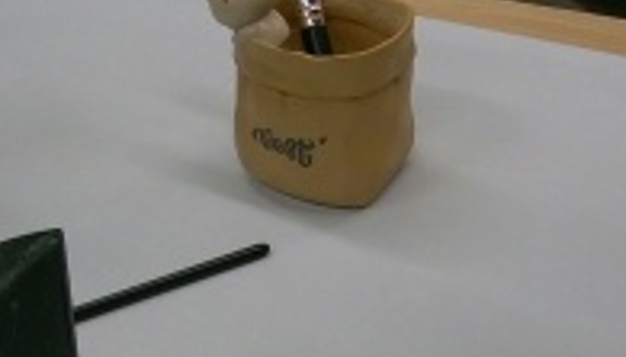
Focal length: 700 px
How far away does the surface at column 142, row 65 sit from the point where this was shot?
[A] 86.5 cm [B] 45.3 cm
B
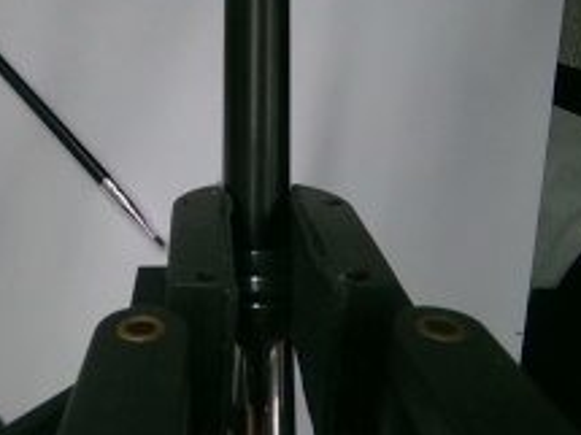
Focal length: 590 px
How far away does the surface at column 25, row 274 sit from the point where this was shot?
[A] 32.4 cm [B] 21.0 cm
B
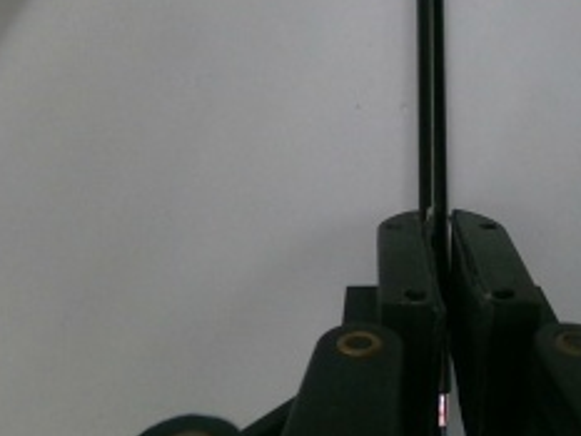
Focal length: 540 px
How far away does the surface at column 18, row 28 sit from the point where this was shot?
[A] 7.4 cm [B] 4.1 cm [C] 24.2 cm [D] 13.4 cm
D
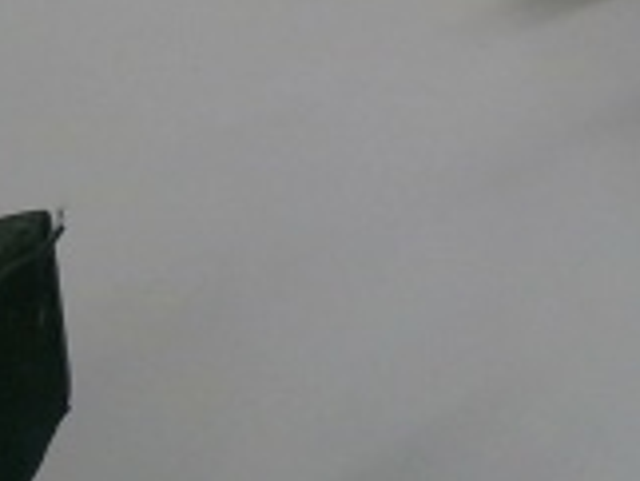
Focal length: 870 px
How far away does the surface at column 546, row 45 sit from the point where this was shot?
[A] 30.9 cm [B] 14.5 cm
A
